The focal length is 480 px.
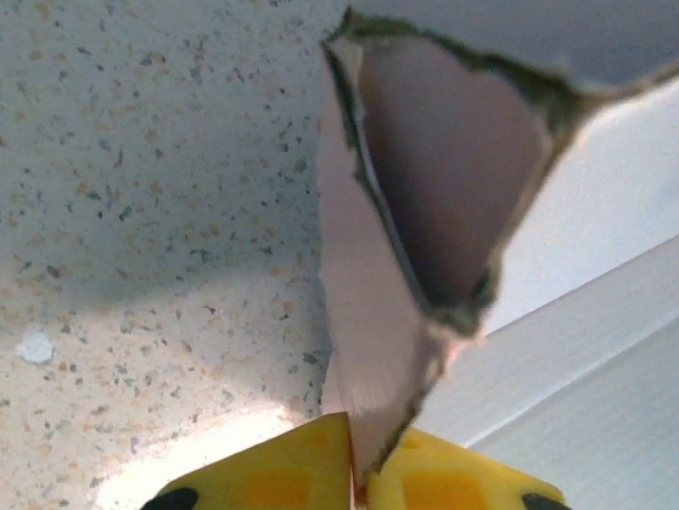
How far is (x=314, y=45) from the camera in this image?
0.134m

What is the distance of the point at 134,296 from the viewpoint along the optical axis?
0.126 m

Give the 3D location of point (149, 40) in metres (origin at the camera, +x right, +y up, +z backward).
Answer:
(-0.047, 0.053, -0.120)

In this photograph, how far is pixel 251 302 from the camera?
13.7 cm

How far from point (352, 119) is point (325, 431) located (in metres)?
0.051

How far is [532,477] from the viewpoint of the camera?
65mm

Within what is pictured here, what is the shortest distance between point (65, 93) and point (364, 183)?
90 mm

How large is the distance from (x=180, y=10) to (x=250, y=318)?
3.26 inches

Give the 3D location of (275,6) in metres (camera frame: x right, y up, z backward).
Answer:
(-0.017, 0.067, -0.129)

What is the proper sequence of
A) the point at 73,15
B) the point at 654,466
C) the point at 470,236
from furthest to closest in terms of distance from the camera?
the point at 654,466 → the point at 73,15 → the point at 470,236

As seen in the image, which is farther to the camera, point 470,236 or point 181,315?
point 181,315

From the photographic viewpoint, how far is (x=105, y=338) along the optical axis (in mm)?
125

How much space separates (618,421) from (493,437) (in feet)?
0.181

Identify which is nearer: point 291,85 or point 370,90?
point 370,90

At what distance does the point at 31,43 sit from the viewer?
0.111m

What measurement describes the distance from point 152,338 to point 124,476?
0.040m

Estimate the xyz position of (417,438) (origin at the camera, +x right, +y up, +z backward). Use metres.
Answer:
(0.013, -0.031, -0.077)

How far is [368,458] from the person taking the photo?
0.070 m

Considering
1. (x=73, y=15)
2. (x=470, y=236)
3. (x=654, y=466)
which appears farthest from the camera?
(x=654, y=466)

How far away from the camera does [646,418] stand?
0.181 metres

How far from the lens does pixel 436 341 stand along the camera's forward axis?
0.052 metres

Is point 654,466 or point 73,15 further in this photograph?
point 654,466

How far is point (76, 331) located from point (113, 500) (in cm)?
5.0
